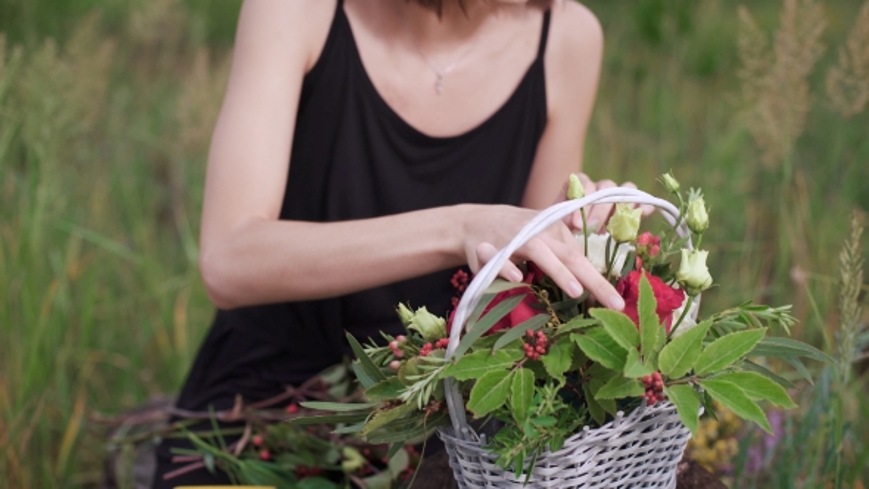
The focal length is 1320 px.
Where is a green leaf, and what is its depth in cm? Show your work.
Pixel: (788, 349)
Edge pixels: (754, 346), (834, 361)
Apparent size = sqrt((834 - 754)^2 + (361 - 346)^2) = 81 px
Actual size: about 7.7 cm
Distance from the camera = focal length * actual size / apparent size = 1320 * 7.7 / 81 = 125.5 cm
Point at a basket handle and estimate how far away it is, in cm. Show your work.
Pixel: (508, 252)
Edge pixels: (447, 358), (623, 187)
Apparent size = sqrt((623 - 447)^2 + (358 - 187)^2) = 245 px
Actual size: about 22.5 cm
Distance from the camera = focal length * actual size / apparent size = 1320 * 22.5 / 245 = 121.2 cm
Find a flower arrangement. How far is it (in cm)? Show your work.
Pixel: (579, 351)
Edge pixels: (336, 408), (787, 307)
Apparent size = sqrt((787 - 336)^2 + (408 - 307)^2) = 462 px
Actual size: about 42.0 cm
Distance from the camera = focal length * actual size / apparent size = 1320 * 42.0 / 462 = 120.0 cm
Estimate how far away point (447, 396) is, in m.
1.206
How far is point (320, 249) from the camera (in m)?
1.492
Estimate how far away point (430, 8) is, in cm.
181.0
